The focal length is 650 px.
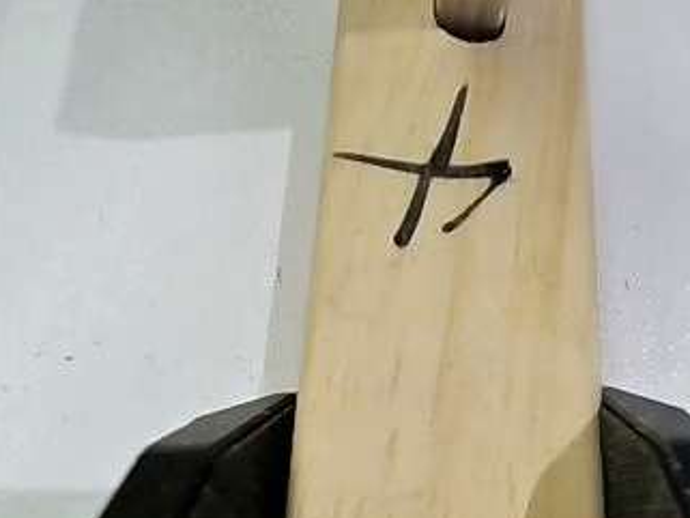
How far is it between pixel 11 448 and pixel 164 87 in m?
0.08

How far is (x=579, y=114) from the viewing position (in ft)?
0.35

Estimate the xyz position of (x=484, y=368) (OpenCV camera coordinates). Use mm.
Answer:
(19, 15, 86)

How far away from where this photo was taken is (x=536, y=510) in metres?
0.07

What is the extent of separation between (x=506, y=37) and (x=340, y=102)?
3.0cm

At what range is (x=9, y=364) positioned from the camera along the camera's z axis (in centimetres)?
12.0

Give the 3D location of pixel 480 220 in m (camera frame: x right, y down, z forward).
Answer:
(0.020, -0.006, 0.099)

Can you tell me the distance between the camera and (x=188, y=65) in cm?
14.8

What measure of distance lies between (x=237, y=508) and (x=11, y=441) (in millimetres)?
59

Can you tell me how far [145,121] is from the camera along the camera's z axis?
142mm

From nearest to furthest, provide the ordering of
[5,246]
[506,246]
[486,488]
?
[486,488], [506,246], [5,246]

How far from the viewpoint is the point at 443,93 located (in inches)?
4.37

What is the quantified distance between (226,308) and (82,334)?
0.03 metres

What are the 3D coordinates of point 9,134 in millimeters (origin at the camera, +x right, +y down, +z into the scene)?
(-64, -23, 141)

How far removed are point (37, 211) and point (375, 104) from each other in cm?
6.8

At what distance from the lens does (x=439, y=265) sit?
96 mm

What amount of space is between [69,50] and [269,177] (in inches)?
2.00

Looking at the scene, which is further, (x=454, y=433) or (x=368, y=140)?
(x=368, y=140)

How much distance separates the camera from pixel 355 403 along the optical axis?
8.4 centimetres

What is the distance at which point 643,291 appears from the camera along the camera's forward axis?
0.386 ft

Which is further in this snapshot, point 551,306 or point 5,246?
point 5,246

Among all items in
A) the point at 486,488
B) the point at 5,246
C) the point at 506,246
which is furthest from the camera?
the point at 5,246

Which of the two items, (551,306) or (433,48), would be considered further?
(433,48)
